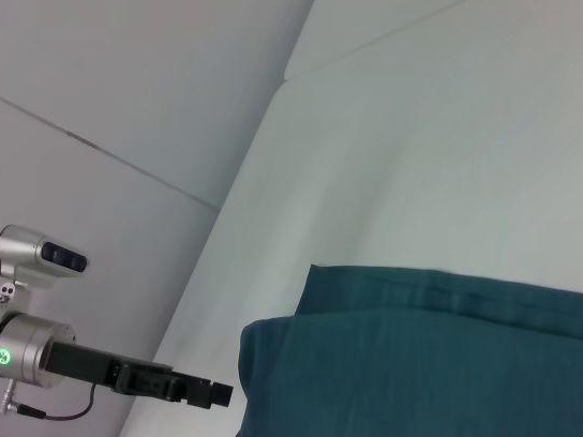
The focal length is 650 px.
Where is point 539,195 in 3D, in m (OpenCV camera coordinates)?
(0.157, -0.015, 0.408)

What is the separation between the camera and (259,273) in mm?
767

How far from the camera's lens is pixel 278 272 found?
71.5cm

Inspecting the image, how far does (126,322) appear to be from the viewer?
1.10 metres

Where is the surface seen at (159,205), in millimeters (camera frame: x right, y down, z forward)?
(-222, -23, 1104)

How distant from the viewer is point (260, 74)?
1.12m

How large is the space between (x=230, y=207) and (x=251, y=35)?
316 millimetres

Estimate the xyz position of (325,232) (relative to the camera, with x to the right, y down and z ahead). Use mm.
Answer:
(34, 15, 650)

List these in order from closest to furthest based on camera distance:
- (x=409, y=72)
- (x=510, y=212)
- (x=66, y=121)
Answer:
(x=510, y=212) → (x=409, y=72) → (x=66, y=121)

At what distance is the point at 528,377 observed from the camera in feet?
1.13

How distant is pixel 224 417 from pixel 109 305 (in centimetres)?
47.1

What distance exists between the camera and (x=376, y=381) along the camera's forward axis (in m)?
0.46

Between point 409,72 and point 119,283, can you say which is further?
point 119,283

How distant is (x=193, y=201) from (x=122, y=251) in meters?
0.14

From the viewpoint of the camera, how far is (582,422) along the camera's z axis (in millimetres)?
308

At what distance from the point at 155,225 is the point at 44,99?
0.855 ft

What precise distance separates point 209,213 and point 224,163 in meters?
0.09

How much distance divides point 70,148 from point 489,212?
77.8 cm

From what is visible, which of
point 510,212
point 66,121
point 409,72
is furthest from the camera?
point 66,121

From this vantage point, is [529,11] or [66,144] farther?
[66,144]

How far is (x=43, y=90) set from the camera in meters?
1.02

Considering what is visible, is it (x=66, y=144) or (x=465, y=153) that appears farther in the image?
(x=66, y=144)

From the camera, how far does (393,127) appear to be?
2.023 ft
